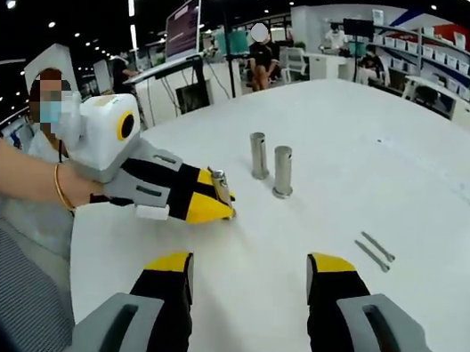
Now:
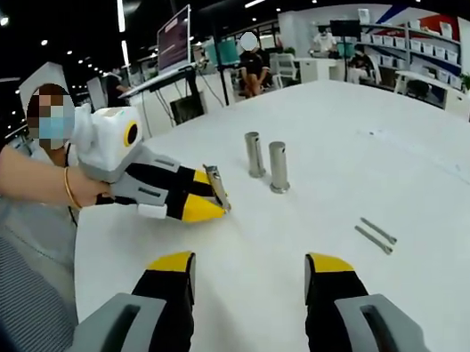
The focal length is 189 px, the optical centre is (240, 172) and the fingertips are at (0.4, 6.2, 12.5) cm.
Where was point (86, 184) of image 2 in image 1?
[78, 183]
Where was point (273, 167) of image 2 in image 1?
[277, 171]
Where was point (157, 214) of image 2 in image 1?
[157, 216]
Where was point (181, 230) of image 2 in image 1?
[184, 231]
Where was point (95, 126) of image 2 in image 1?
[84, 118]
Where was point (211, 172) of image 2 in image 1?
[217, 179]
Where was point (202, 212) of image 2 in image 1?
[208, 214]
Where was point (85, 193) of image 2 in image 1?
[77, 192]
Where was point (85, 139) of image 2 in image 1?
[72, 133]
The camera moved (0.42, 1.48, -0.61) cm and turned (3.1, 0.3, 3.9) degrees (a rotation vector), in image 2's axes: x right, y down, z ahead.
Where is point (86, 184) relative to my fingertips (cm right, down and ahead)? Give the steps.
Same point in image 1: (78, 183)
Lens distortion: too large to triangulate
Depth ≈ 15.7 cm
Right of the camera ≈ -17.0 cm
Down from the camera ≈ 1.4 cm
Offset = (right, down, depth) − fingertips = (-17.0, 1.4, 15.7) − (0.4, 6.2, 12.5) = (-17.4, -4.8, 3.2) cm
Is that point where the fingertips would close? no
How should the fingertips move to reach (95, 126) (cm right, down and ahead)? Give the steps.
Same point in image 1: (84, 118)
Lens distortion: too large to triangulate
Depth ≈ 13.6 cm
Right of the camera ≈ -13.7 cm
Down from the camera ≈ -4.3 cm
Offset = (right, down, depth) − fingertips = (-13.7, -4.3, 13.6) − (0.4, 6.2, 12.5) = (-14.1, -10.5, 1.1) cm
Is that point where the fingertips would close? no
